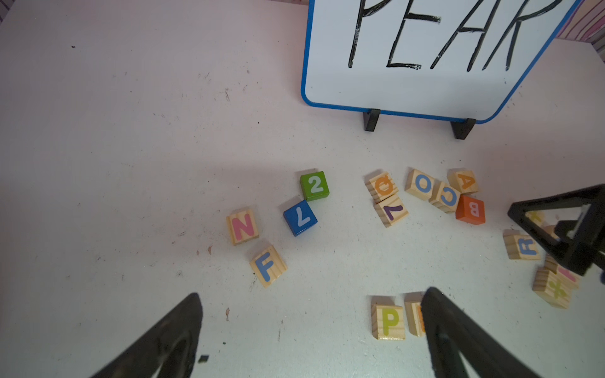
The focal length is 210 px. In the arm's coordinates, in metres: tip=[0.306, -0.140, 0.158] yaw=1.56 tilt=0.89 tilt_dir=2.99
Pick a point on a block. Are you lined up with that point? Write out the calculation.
Block: pixel (267, 264)
Spot straight below the gripper: (279, 292)
Gap right in the image ~ -0.014 m
Gap up in the image ~ 0.026 m
Image right, in the arm's axes = (cos(yaw), sin(yaw)) = (cos(1.56), sin(1.56)) = (0.011, 1.000)
Image up, in the arm's axes = (-sin(yaw), cos(yaw)) = (-1.000, 0.011)
Move = gap right * image right + gap up * image up = -0.014 * (0.011, 1.000) + 0.026 * (-1.000, 0.011) = (-0.026, -0.014) m
Goal = tip + move = (0.306, -0.140) + (-0.026, -0.014) = (0.280, -0.154) m
Length of the move = sqrt((-0.026)**2 + (-0.014)**2) = 0.030 m
Lined up (within 0.02 m)? 0.030 >= 0.02, so no
